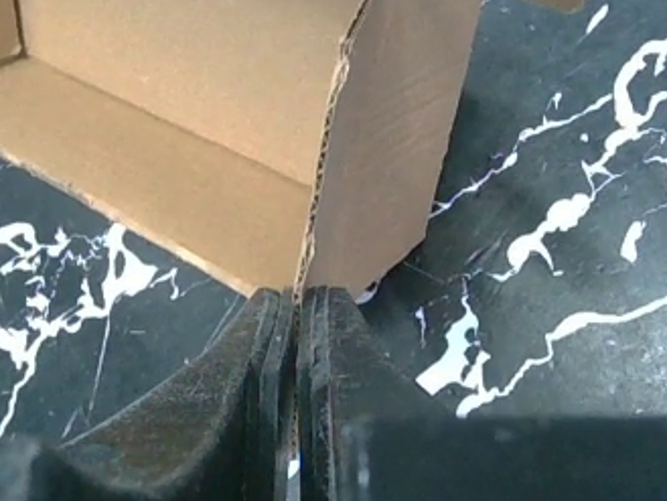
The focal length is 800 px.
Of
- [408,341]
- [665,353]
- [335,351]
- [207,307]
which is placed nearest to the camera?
[335,351]

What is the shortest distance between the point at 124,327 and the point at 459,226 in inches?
4.61

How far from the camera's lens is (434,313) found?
23.3cm

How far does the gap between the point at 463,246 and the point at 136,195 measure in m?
0.10

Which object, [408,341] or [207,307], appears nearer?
[408,341]

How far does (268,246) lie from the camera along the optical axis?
22.8 cm

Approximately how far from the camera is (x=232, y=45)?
24.3cm

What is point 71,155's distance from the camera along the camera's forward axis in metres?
0.26

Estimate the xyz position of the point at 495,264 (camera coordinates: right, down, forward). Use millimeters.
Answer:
(47, 4, 230)

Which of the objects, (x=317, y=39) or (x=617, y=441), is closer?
(x=617, y=441)

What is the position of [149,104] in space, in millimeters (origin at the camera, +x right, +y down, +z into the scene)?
(-64, -50, 274)

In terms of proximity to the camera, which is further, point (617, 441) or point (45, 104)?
point (45, 104)

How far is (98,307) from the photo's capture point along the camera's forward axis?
0.28m

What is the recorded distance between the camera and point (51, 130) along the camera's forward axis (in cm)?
26.4

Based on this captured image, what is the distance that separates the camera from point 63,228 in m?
0.29

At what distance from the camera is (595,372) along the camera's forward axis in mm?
214

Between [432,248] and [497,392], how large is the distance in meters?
0.05

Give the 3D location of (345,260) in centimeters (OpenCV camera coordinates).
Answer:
(0.3, 0.2, 16.7)

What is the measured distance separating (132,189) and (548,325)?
0.13 metres

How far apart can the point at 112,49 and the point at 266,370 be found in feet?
0.64

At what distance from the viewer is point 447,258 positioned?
0.772ft

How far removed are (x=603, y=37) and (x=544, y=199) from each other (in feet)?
0.17

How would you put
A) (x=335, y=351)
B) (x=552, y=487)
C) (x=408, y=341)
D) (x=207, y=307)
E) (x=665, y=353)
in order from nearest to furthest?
1. (x=552, y=487)
2. (x=335, y=351)
3. (x=665, y=353)
4. (x=408, y=341)
5. (x=207, y=307)
